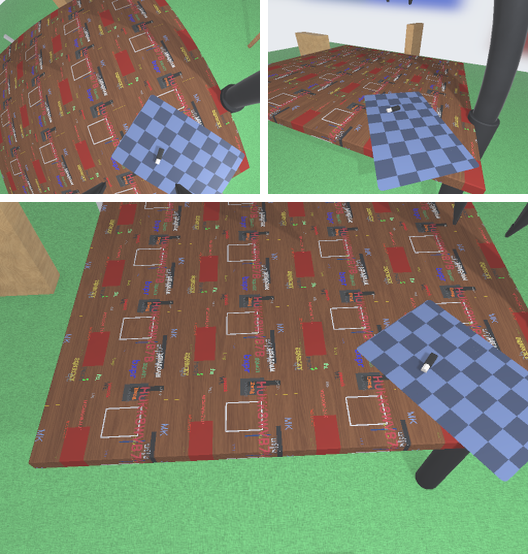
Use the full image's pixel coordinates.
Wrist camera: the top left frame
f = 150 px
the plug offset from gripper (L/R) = right 36 millimetres
